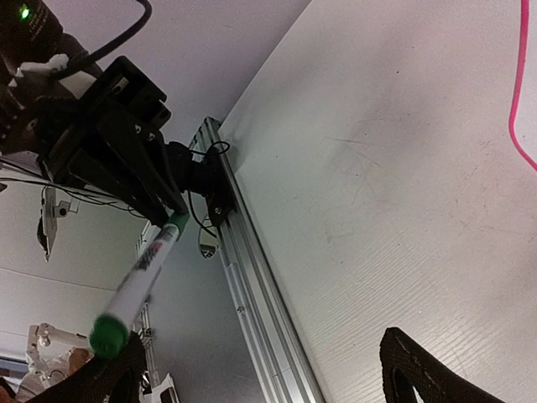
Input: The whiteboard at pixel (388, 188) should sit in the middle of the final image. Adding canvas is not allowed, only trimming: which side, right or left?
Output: Left.
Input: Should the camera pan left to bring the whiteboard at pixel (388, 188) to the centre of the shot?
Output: No.
